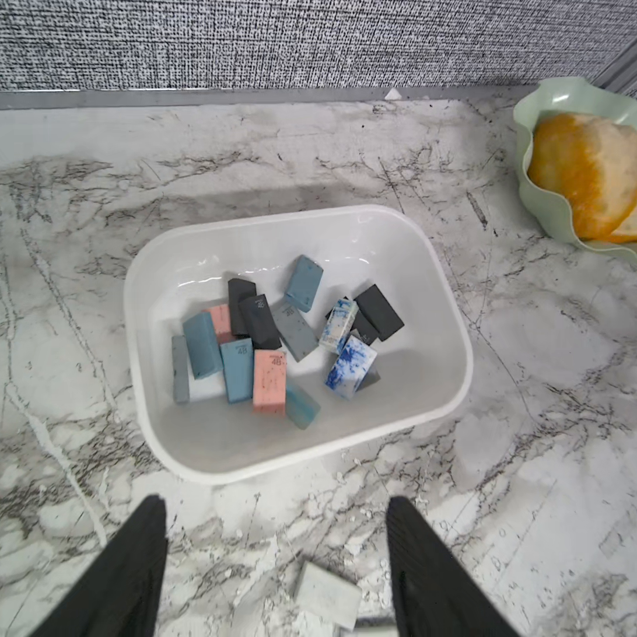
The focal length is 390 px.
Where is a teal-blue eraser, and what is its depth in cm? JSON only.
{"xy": [239, 349], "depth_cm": 29.7}
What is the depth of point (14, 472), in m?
0.260
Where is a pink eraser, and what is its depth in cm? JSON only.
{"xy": [270, 363], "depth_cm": 29.1}
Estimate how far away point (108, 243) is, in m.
0.326
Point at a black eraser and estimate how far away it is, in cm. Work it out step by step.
Location: (375, 307)
Opposite edges: (364, 292), (393, 333)
Size in pixels = √((393 − 364)² + (333 − 292)²) = 50 px
Physical size ≈ 4.2 cm
Depth = focal length × physical size ÷ size in pixels = 390 × 4.2 ÷ 50 = 32.8 cm
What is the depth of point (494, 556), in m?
0.309
